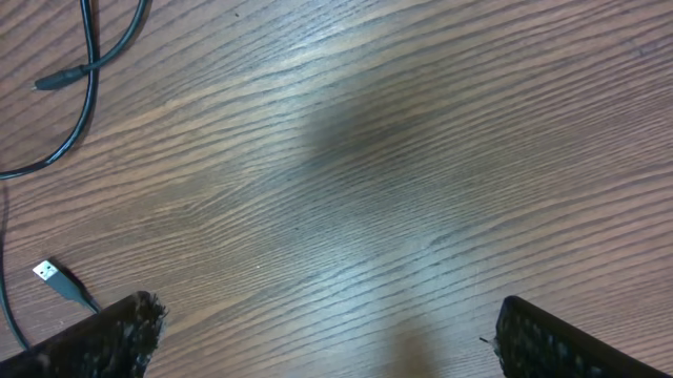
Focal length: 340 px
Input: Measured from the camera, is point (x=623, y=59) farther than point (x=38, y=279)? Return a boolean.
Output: false
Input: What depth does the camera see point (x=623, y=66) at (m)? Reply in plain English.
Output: Point (x=623, y=66) sits 0.21m from the camera.
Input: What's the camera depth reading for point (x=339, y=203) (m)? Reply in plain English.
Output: Point (x=339, y=203) lies at roughly 0.26m from the camera.
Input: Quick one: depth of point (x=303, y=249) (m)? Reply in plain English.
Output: Measured from the camera, point (x=303, y=249) is 0.27m away.
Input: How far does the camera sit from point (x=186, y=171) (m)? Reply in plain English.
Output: Judging by eye, point (x=186, y=171) is 0.25m from the camera.
